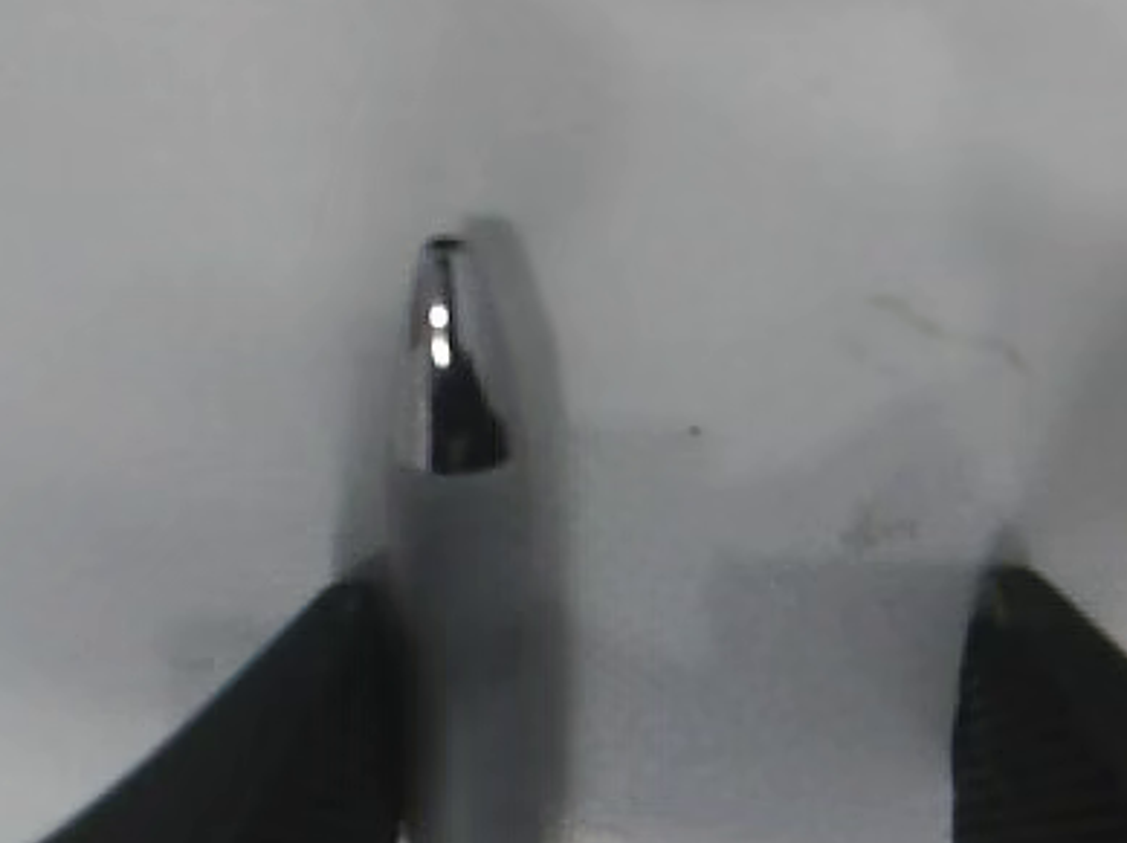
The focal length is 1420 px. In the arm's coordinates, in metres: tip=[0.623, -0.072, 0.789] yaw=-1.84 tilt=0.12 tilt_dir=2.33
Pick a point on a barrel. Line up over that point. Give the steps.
Barrel: pixel (467, 644)
Where the gripper would land: (670, 622)
Offset right in the picture ≈ -0.016 m
Offset up in the picture ≈ 0.004 m
Picture right, in the arm's axes = (cos(yaw), sin(yaw)) = (cos(-1.84), sin(-1.84)) = (-0.266, -0.964)
Picture up, in the arm's axes = (-sin(yaw), cos(yaw)) = (0.964, -0.266)
Move = offset right × picture right + offset up × picture up = -0.016 × (-0.266, -0.964) + 0.004 × (0.964, -0.266) = (0.008, 0.014) m
Target = tip + move = (0.623, -0.072) + (0.008, 0.014) = (0.631, -0.058) m
Length of the move = √(0.008² + 0.014²) = 0.016 m
Lined up already (within 0.02 m)? 0.016 < 0.02, so yes
